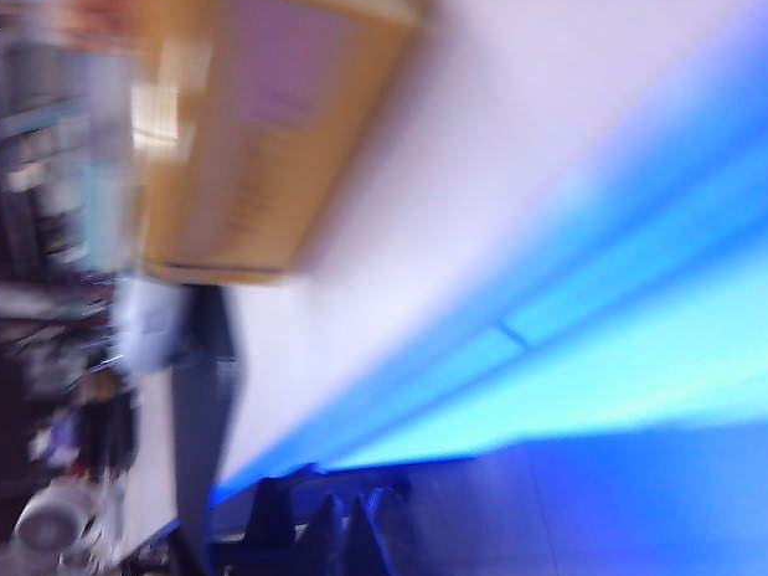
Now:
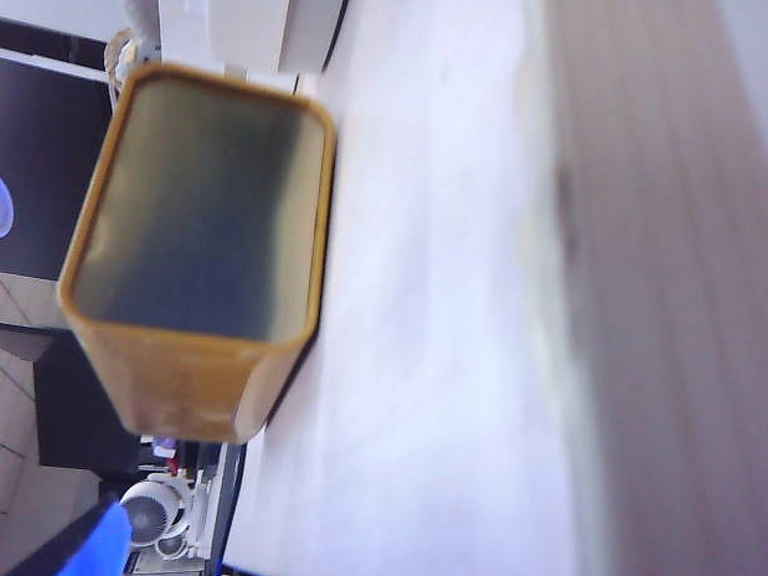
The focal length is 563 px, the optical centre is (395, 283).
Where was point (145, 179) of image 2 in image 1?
out of view
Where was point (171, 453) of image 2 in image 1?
[75, 453]
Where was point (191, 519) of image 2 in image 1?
[105, 522]
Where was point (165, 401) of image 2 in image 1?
[240, 181]
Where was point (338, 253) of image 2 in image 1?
out of view
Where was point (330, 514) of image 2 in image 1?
[619, 72]
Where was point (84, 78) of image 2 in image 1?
out of view
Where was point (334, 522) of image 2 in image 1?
[637, 65]
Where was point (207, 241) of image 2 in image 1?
out of view
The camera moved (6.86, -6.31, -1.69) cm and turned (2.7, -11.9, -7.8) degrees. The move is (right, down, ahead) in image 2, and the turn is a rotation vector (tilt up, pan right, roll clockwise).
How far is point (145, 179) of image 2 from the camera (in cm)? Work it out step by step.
Match in image 1: out of view, so can't triangulate
Depth by eye ≈ 14.9 cm
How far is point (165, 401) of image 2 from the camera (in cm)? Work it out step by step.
Match in image 1: (240, 181)
Lens distortion: small
Corrected for the turn = (240, 181) rotated by (-2.7, 11.9, 7.8) degrees = (374, 200)
Disparity in x = 374 - 165 = 209 px
Pixels from centre = 374 - 395 = -21 px
Depth = (focal length · move right - pixels from centre · move ahead) / disparity = (563 · 6.86 - (-21) · (-1.69)) / 209 = (3862.18 - 35.49) / 209 = 3826.69 / 209 = 18.3 cm
